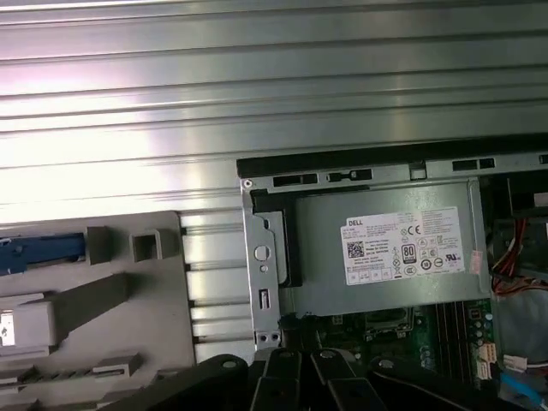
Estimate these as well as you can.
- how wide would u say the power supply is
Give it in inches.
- Best guess: 3.0 in.
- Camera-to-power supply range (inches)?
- The camera is 8.4 in from the power supply.
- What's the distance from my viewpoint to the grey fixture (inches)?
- 14.0 in or so.
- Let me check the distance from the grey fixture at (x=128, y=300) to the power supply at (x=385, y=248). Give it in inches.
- It comes to 10.8 in.
